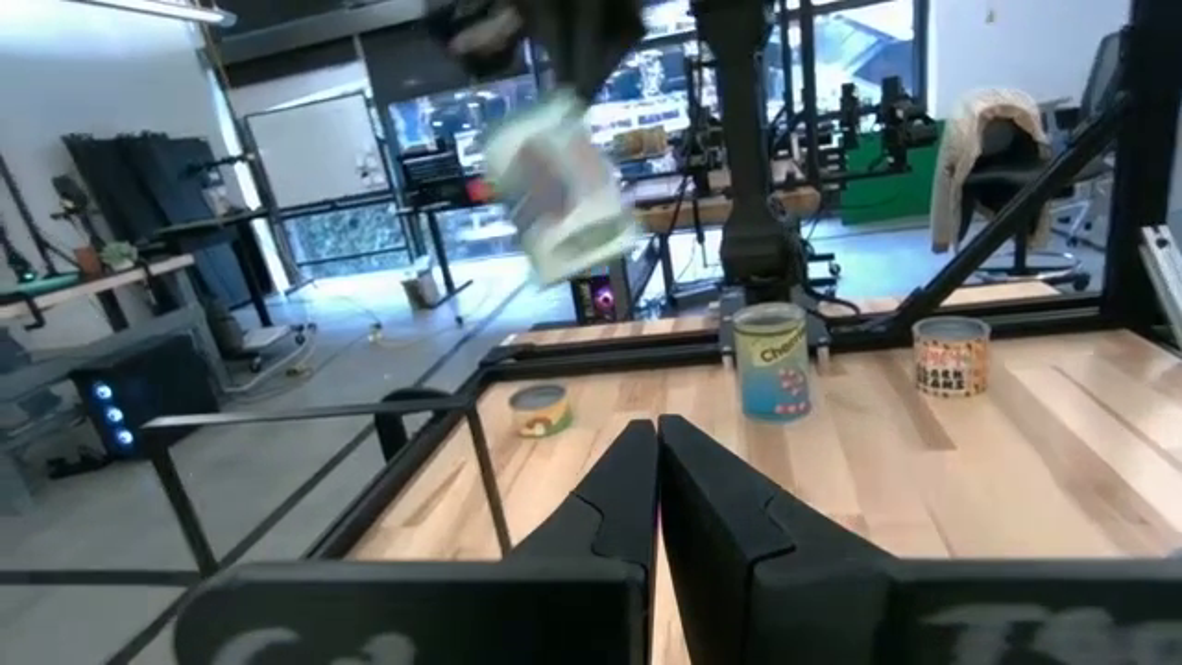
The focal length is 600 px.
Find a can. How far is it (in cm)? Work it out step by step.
Location: (769, 324)
Opposite edges: (769, 303), (775, 419)
Span in pixels = sqrt((775 - 769)^2 + (419 - 303)^2) = 116 px
Physical span ≈ 11.2 cm
Depth = focal length * physical span / span in pixels = 600 * 11.2 / 116 = 57.9 cm
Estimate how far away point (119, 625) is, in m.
1.720
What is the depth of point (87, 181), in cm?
364.3
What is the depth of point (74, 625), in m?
1.764
